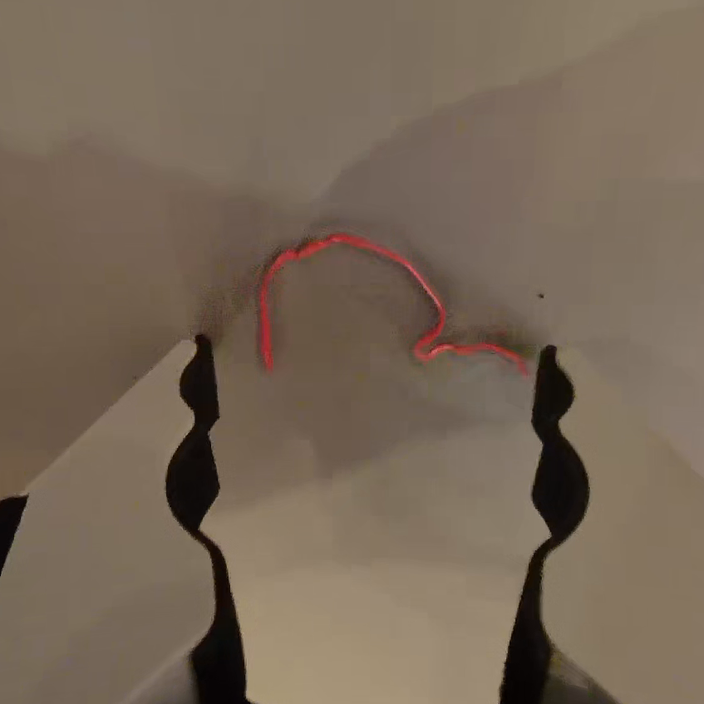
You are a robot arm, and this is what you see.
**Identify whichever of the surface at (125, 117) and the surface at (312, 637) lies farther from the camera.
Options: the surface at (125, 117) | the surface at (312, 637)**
the surface at (312, 637)

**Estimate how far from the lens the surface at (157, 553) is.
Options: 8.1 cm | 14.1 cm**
8.1 cm

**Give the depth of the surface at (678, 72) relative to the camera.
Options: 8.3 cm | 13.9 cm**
13.9 cm

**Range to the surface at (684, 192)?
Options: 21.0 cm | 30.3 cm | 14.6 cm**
14.6 cm

